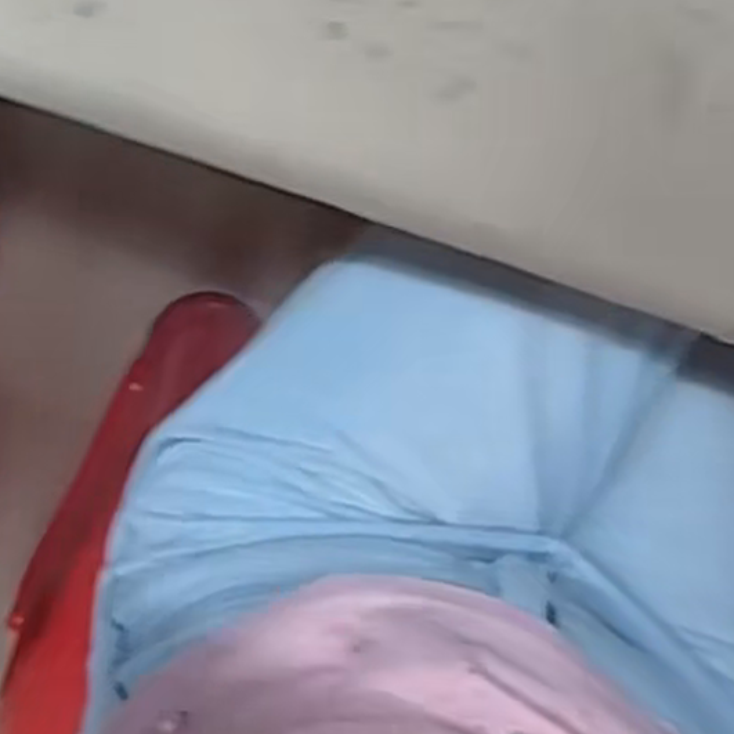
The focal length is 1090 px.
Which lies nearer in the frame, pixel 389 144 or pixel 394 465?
pixel 389 144

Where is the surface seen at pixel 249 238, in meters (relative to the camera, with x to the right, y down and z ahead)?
(-0.125, -0.138, 1.164)

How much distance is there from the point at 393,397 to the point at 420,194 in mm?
146

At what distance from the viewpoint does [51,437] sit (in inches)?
46.20

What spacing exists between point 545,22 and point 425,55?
0.04 meters

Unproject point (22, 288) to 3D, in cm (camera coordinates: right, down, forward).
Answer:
(-36.0, -8.0, 111.5)

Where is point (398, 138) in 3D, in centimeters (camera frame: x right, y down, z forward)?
(1.1, -7.7, 36.6)

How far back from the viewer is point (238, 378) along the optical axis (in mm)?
537

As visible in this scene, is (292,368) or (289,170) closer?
(289,170)

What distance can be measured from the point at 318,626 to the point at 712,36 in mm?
251

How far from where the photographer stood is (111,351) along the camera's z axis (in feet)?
3.85

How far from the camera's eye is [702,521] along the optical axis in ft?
1.81

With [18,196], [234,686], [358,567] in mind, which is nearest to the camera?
[234,686]

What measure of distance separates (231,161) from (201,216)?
791mm

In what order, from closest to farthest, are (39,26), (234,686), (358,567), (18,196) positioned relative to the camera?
(39,26)
(234,686)
(358,567)
(18,196)

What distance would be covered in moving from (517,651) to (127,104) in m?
0.24

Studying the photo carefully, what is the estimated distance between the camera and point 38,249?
110.8 centimetres

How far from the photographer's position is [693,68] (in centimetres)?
36.9

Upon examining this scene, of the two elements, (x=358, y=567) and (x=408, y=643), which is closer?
(x=408, y=643)

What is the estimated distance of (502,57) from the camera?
366mm

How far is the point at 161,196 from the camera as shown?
1130mm

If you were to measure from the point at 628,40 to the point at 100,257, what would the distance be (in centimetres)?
85.1

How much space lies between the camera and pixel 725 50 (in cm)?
36.7
